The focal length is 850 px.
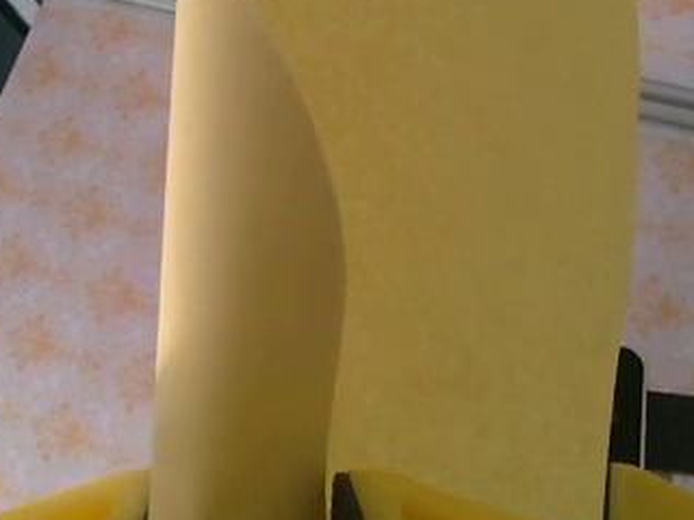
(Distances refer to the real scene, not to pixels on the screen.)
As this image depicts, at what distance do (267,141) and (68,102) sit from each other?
89.7 cm

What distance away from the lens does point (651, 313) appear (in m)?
0.804

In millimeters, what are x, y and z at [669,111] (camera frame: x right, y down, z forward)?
(303, -142, 827)

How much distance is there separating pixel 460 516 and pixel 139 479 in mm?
31

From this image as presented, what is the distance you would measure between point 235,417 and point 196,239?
0.054ft

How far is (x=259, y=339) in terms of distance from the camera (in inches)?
3.02

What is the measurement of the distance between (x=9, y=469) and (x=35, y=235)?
23.7 centimetres

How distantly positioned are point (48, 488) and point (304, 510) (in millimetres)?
799

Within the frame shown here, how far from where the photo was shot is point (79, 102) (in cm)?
90.3

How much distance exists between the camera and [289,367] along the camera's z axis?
79mm

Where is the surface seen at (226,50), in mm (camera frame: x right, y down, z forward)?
(-11, -19, 75)

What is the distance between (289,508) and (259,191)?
3.1cm

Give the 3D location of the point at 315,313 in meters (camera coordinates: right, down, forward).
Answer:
(-0.003, 0.005, 0.079)

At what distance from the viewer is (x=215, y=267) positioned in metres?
0.075

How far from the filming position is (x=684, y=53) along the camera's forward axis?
77.2 cm

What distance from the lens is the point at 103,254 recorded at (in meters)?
0.859

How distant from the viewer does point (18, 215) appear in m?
0.877

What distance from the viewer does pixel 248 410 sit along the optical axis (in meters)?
0.077
